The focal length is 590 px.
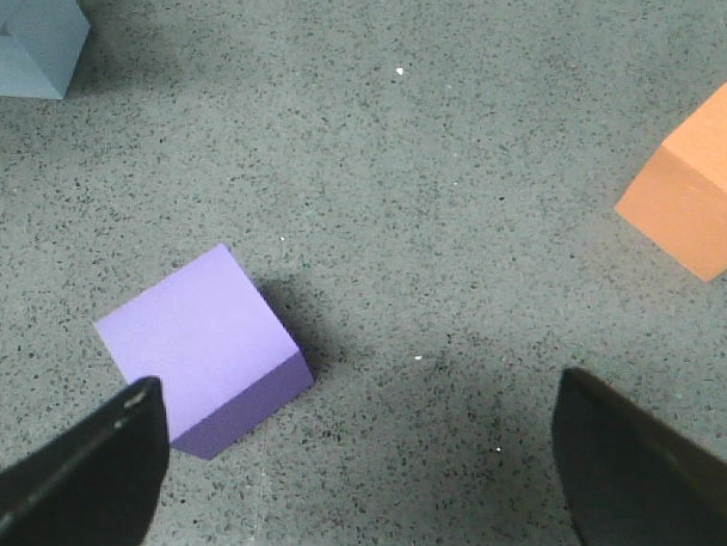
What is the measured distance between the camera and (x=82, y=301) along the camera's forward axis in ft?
1.00

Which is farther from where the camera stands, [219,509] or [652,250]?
[652,250]

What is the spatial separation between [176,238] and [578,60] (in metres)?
0.26

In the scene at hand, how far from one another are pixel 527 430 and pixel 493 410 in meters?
0.02

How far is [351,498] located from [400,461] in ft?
0.09

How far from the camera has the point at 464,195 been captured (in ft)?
1.07

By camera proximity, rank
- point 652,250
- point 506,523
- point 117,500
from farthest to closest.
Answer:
point 652,250 > point 506,523 > point 117,500

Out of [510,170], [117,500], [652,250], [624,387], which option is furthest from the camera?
[510,170]

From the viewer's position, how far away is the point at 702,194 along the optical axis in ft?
0.88

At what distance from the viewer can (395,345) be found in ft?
0.97

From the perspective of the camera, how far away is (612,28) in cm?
37.0

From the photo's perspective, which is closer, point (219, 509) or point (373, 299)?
point (219, 509)

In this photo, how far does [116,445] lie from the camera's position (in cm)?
9.4

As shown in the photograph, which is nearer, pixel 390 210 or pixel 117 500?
pixel 117 500

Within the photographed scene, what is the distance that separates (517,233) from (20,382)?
26.2cm

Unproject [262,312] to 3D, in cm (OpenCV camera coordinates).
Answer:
(-4.1, 1.6, 24.0)

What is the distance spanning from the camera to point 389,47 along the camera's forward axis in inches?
14.45

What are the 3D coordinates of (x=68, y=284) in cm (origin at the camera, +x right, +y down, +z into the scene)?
(-15.4, 0.6, 30.9)

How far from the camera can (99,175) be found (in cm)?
33.4

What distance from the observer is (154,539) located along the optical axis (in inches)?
10.37

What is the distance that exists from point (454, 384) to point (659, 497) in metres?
0.20

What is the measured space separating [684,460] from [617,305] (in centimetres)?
23.4

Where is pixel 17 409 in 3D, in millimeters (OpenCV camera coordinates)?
(-166, 65, 285)
